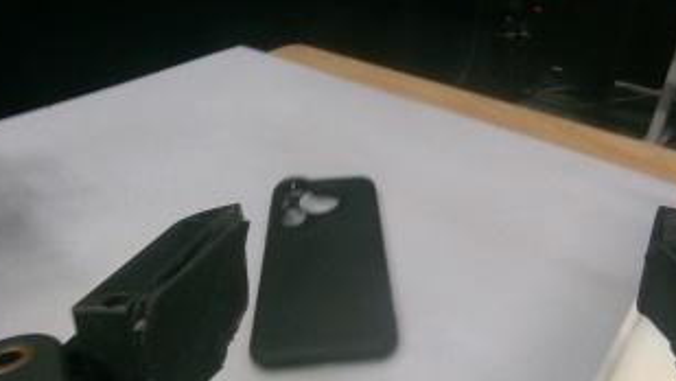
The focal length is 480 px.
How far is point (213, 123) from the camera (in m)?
0.470
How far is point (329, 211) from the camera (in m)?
0.336
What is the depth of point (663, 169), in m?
0.436
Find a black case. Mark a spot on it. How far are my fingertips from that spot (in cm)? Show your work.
Where the fingertips would meet: at (432, 232), depth: about 11.2 cm
Black case: at (324, 266), depth: about 29.2 cm
Forward = object depth - fingertip depth = 29.2 - 11.2 = 18.0 cm
Right of the fingertips: about -5.2 cm
Down from the fingertips: about 3.1 cm
Total distance = sqrt(forward^2 + right^2 + down^2) = sqrt(18.0^2 + (-5.2)^2 + 3.1^2) = 19.0 cm
